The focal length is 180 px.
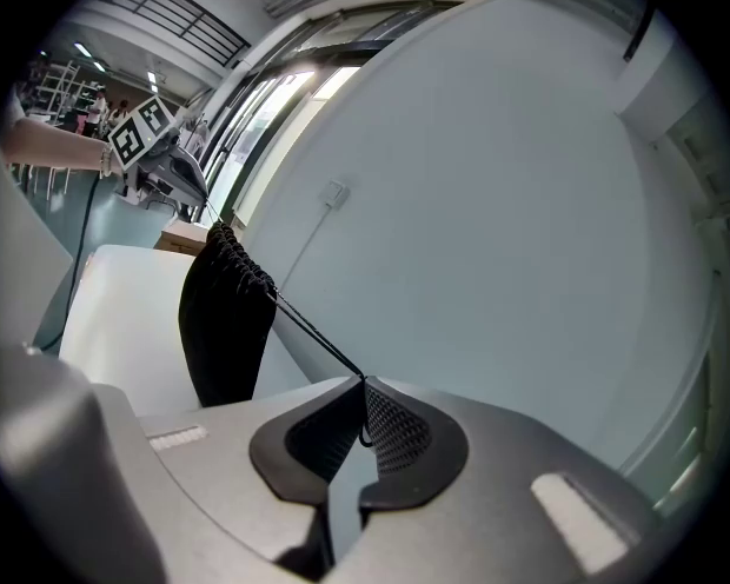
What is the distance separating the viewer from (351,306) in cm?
58.9

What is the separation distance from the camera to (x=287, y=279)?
27.08 inches

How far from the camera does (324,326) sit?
627 mm

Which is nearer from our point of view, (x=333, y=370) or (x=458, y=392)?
(x=458, y=392)

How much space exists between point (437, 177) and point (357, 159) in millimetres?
304

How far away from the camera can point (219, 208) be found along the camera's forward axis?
1.44 metres

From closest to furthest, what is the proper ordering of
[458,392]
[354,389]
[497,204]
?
[354,389] → [497,204] → [458,392]

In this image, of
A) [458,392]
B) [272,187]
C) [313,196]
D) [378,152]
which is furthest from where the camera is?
[272,187]

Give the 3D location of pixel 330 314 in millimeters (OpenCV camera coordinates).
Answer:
(-123, 82, 618)

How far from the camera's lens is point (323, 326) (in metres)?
0.63

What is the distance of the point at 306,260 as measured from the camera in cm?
65.2

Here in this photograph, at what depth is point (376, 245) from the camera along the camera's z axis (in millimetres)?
554

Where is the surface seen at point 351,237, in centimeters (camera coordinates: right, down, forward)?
(-4.6, -18.6, 58.3)

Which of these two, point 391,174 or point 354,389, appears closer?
point 354,389

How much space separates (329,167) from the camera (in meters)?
0.61

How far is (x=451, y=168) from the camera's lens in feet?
1.49

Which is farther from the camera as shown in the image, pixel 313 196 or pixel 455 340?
pixel 313 196

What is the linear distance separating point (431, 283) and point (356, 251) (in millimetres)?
262

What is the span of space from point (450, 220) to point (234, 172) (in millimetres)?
2148

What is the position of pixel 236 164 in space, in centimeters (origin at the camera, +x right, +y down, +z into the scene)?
(-140.1, -138.5, 139.6)

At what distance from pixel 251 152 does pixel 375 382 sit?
2069mm

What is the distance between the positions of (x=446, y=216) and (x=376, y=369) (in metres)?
0.53

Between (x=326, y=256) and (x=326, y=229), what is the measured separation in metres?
0.10
